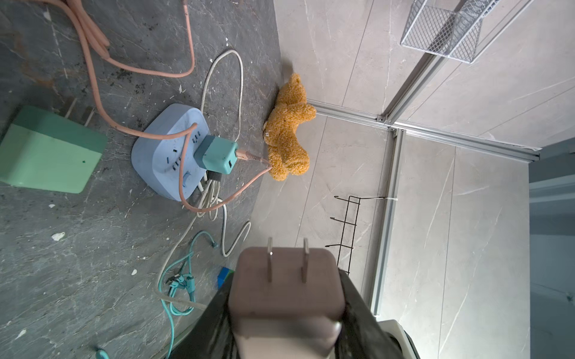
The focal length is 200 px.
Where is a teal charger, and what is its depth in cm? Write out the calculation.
Pixel: (214, 155)
Edge pixels: (211, 170), (220, 137)
Size in pixels = sqrt((220 - 211)**2 + (170 - 137)**2) = 34 px
Actual size ~ 4.4 cm
Depth = focal length * actual size / size in pixels = 200 * 4.4 / 34 = 25.9 cm
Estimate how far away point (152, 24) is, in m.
0.200
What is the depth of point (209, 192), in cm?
38.0
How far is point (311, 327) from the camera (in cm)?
7.0
